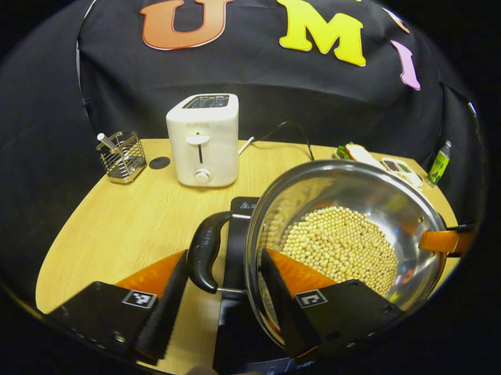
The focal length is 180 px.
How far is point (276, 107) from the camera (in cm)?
49.4
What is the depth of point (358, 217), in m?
0.20
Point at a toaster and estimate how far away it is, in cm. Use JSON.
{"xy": [202, 119], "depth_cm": 23.9}
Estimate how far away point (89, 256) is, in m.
0.19
